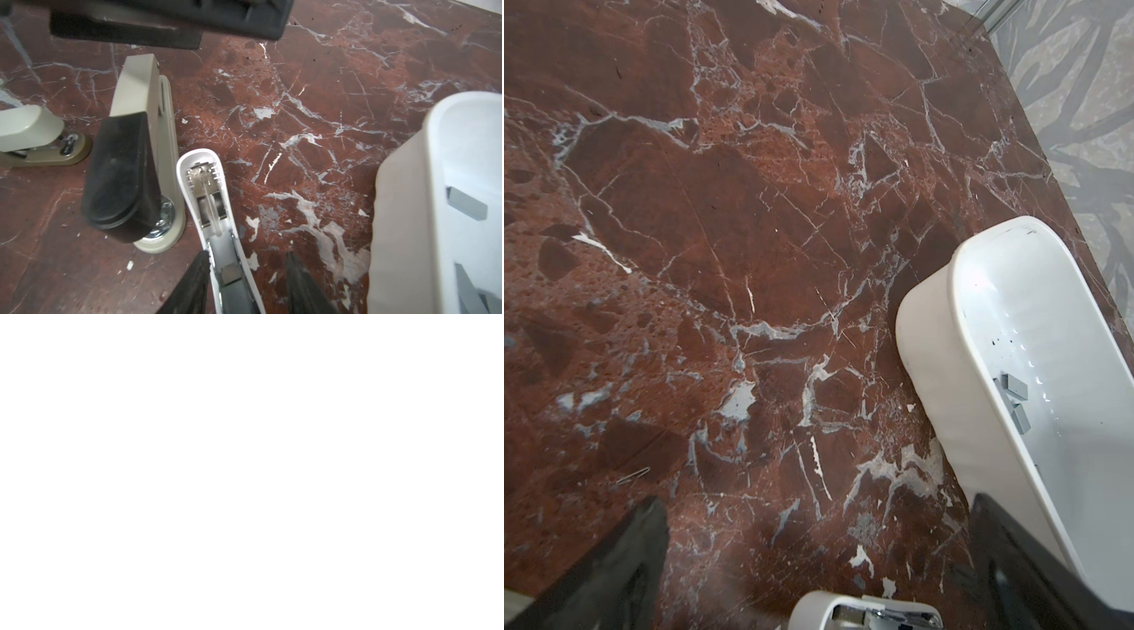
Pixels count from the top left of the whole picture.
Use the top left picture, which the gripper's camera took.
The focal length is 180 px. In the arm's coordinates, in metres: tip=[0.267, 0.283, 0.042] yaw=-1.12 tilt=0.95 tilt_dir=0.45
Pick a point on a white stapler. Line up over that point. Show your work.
White stapler: at (206, 190)
Going straight down, the gripper lands at: (242, 258)
Error right in the image: about -0.023 m
Error up in the image: about 0.037 m
Image right, in the arm's axes = (cos(yaw), sin(yaw)) = (cos(-1.12), sin(-1.12)) = (0.436, -0.900)
Image up, in the arm's axes = (-sin(yaw), cos(yaw)) = (0.900, 0.436)
Move = error right * image right + error up * image up = -0.023 * (0.436, -0.900) + 0.037 * (0.900, 0.436) = (0.023, 0.037) m
New position = tip + move = (0.267, 0.283) + (0.023, 0.037) = (0.290, 0.320) m
Length of the move = sqrt(0.023^2 + 0.037^2) = 0.044 m
Lined up before moving (within 0.02 m)? 0.044 >= 0.02, so no
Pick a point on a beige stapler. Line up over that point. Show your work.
Beige stapler: at (136, 89)
Going straight down, the gripper lands at: (242, 258)
Error right in the image: about -0.079 m
Error up in the image: about 0.104 m
Image right, in the arm's axes = (cos(yaw), sin(yaw)) = (cos(-1.12), sin(-1.12)) = (0.436, -0.900)
Image up, in the arm's axes = (-sin(yaw), cos(yaw)) = (0.900, 0.436)
Move = error right * image right + error up * image up = -0.079 * (0.436, -0.900) + 0.104 * (0.900, 0.436) = (0.059, 0.116) m
New position = tip + move = (0.267, 0.283) + (0.059, 0.116) = (0.326, 0.399) m
Length of the move = sqrt(0.059^2 + 0.116^2) = 0.130 m
Lined up before moving (within 0.02 m)? 0.130 >= 0.02, so no
